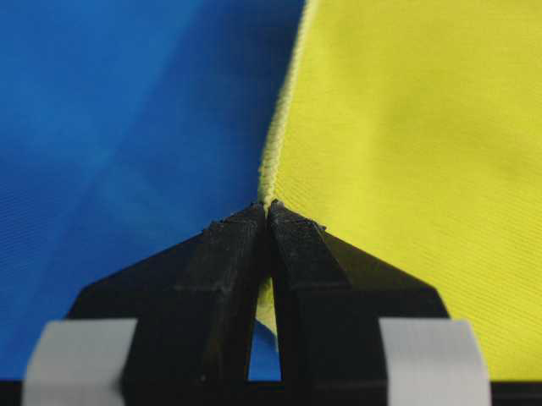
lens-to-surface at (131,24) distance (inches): 9
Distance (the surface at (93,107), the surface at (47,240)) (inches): 2
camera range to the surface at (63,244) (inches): 9
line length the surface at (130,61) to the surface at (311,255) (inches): 6
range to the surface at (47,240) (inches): 9
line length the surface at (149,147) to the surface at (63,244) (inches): 2
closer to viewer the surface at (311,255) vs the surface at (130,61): surface at (311,255)
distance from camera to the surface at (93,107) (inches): 9
